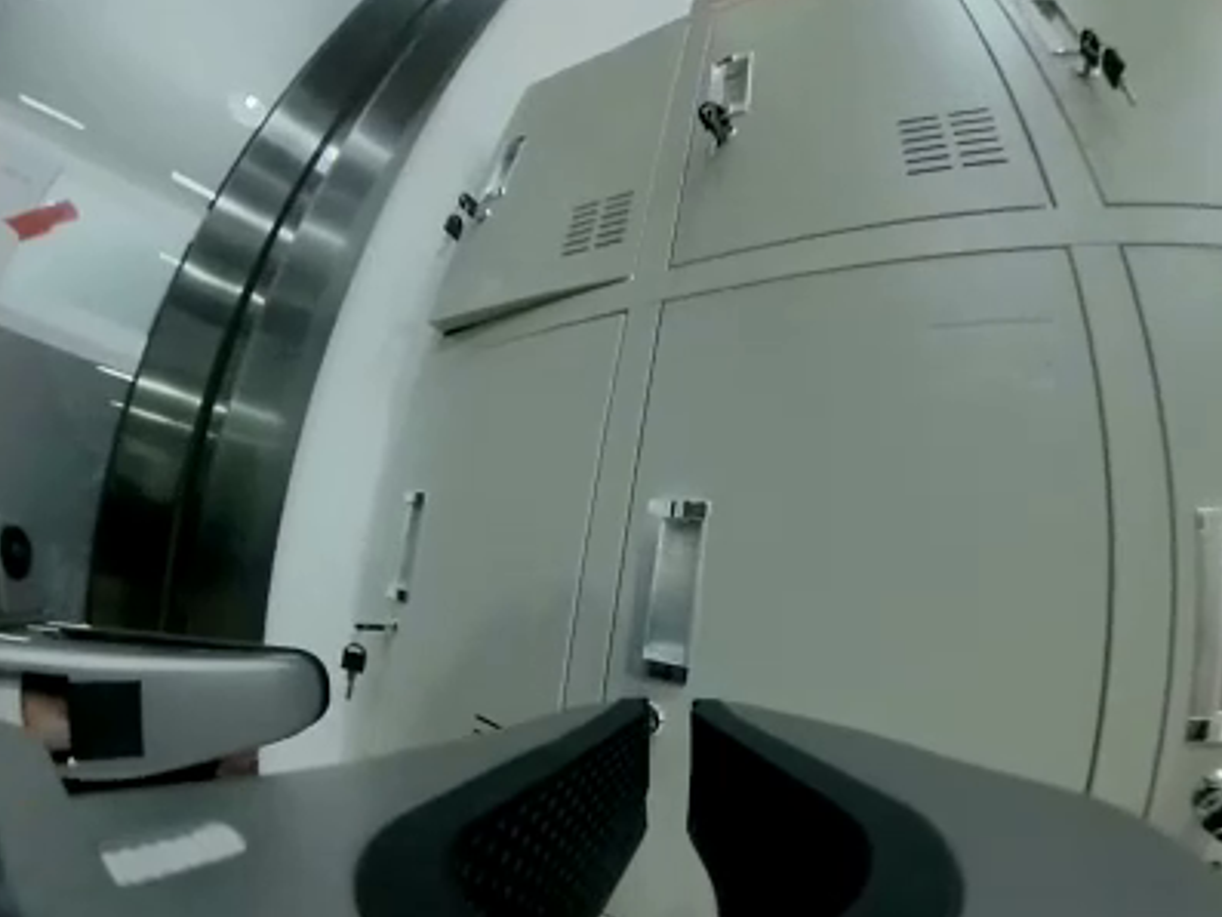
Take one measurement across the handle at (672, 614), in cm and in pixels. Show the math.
True span ≈ 10.9 cm
Edges: (668, 681), (680, 500)
Apparent span = √((680 - 668)² + (681 - 500)²) = 181 px
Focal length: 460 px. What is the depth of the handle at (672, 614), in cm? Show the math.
Depth = focal length · true span / apparent span = 460 · 10.9 / 181 = 27.7 cm
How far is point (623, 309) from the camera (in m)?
0.351
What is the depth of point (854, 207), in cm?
27.3
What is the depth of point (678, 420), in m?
0.299
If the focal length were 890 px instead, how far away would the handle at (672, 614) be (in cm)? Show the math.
Depth = focal length · true span / apparent span = 890 · 10.9 / 181 = 53.6 cm
